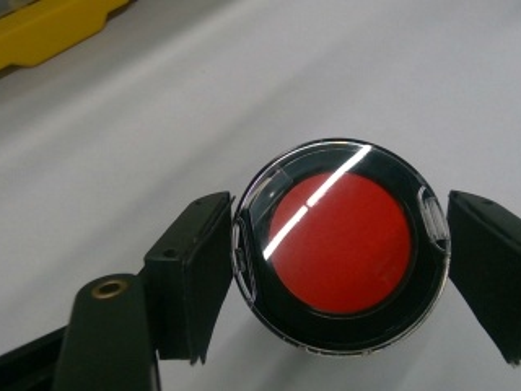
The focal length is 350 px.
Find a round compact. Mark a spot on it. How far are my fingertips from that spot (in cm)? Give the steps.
Where the fingertips would meet: pixel (334, 215), depth ≈ 11.2 cm
Round compact: pixel (341, 256), depth ≈ 8.4 cm
Ahead = object depth - fingertip depth = 8.4 - 11.2 = -2.8 cm
Right of the fingertips ≈ -0.1 cm
Down from the fingertips ≈ 0.8 cm
Distance = √(ahead² + right² + down²) = √((-2.8)² + (-0.1)² + 0.8²) = 2.9 cm
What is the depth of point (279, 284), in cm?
8.2
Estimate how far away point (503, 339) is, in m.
0.074
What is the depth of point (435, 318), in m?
0.148
